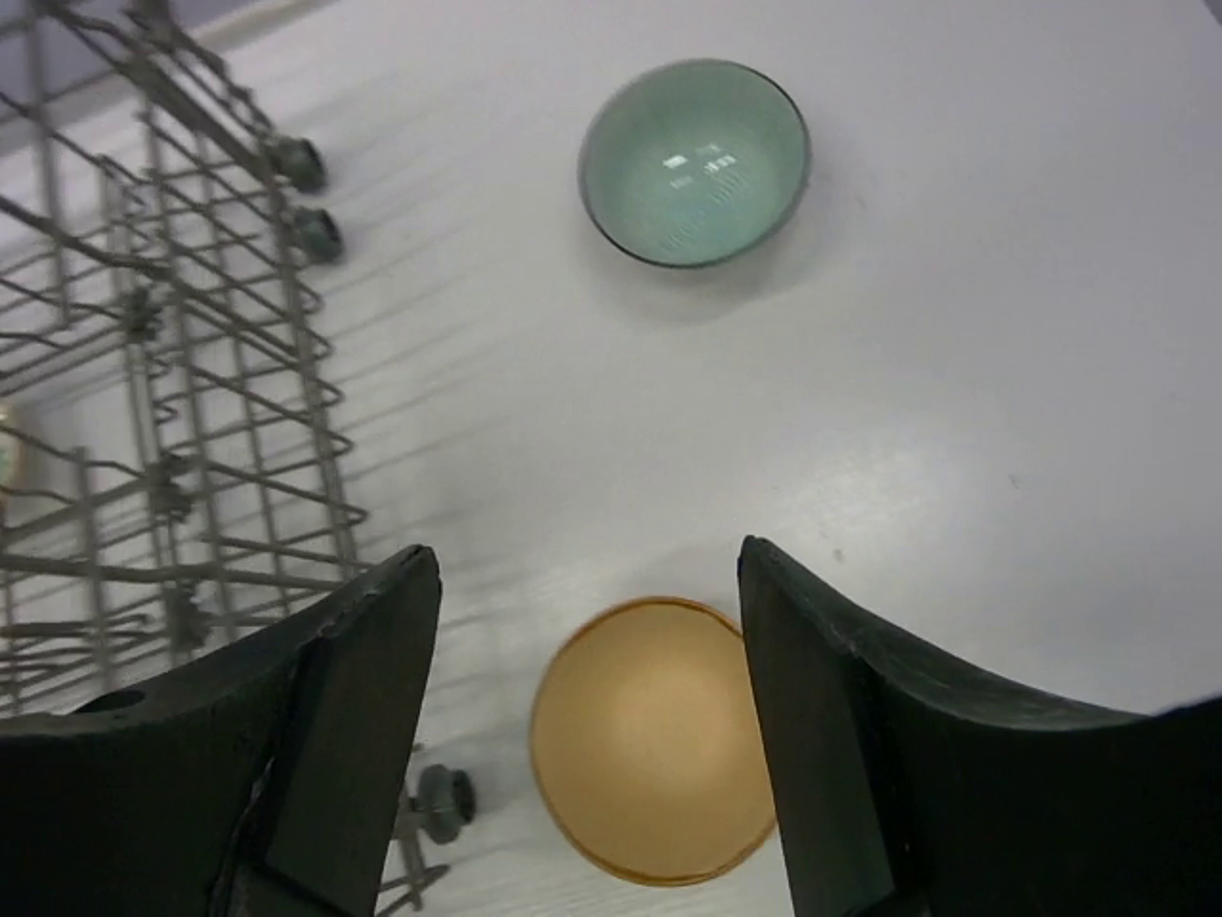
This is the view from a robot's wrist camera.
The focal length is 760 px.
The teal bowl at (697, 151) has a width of 0.110 m.
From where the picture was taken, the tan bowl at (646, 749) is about 0.354 m away.
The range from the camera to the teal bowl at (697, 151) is 0.392 m.
